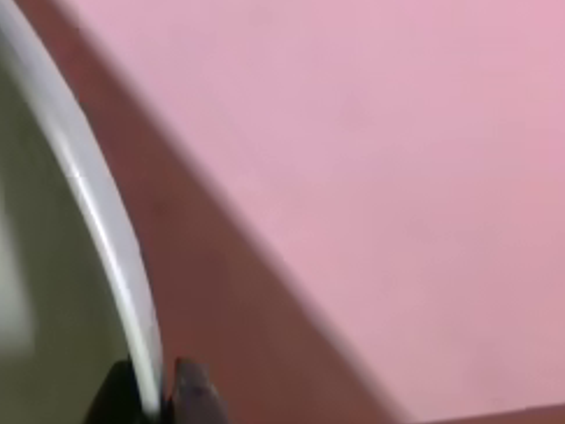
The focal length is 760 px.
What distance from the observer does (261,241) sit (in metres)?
0.720

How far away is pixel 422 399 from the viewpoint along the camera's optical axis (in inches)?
34.63

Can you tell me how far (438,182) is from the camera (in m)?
0.659

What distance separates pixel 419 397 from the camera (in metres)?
0.877

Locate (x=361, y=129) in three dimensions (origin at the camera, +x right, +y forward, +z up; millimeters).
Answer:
(60, 621, 67)

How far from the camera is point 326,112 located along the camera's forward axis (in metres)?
0.610

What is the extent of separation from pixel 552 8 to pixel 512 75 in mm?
58

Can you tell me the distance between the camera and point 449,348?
2.675 ft

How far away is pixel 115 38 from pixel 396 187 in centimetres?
26.8

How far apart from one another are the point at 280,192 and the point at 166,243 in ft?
0.371

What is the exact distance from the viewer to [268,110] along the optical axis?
610 mm

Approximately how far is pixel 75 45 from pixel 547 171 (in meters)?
0.391

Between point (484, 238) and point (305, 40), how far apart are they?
258 millimetres

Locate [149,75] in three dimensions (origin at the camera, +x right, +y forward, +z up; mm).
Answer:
(-107, 591, 109)

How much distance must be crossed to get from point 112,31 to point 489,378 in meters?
0.537

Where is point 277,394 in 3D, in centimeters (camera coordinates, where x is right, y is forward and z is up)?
(-0.8, 73.5, -17.0)

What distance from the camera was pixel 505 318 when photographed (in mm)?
776

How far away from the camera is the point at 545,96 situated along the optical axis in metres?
0.596
